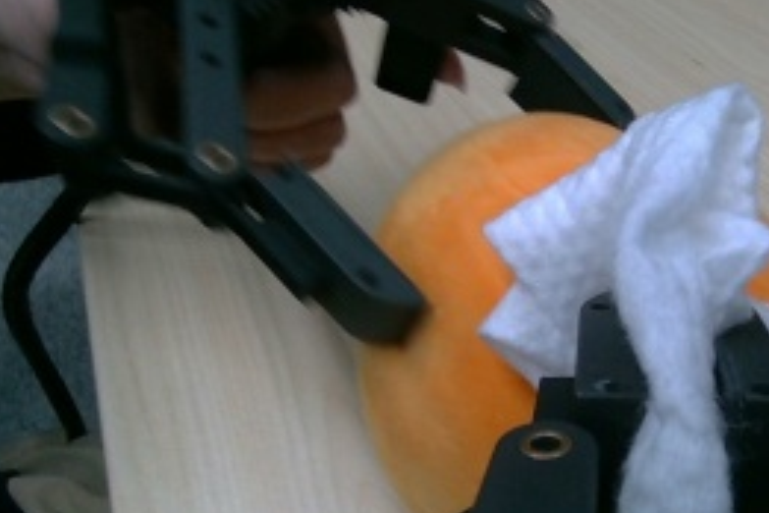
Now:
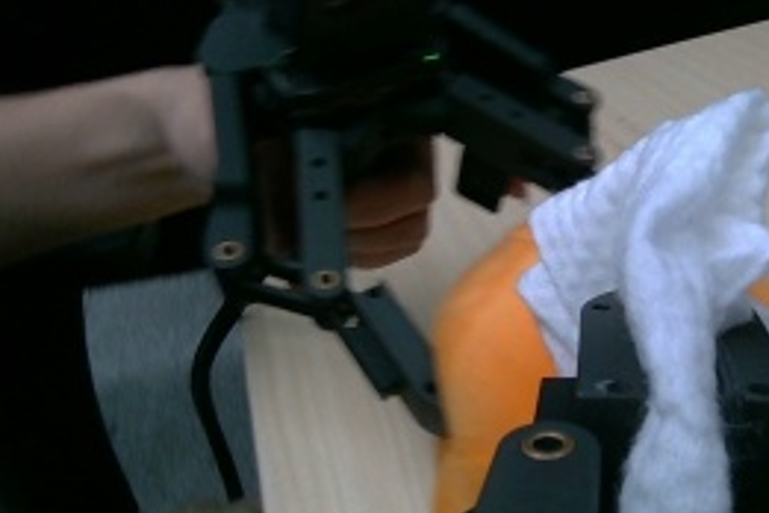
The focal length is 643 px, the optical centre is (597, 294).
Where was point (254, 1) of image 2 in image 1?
moved
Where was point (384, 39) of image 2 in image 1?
out of view
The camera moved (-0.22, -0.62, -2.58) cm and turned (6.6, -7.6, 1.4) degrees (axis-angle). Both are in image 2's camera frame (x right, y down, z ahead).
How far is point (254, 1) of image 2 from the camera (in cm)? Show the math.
In image 1: it moved, so can't triangulate
Depth ≈ 17.5 cm
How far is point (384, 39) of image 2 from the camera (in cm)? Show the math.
In image 1: out of view, so can't triangulate
Depth ≈ 18.6 cm
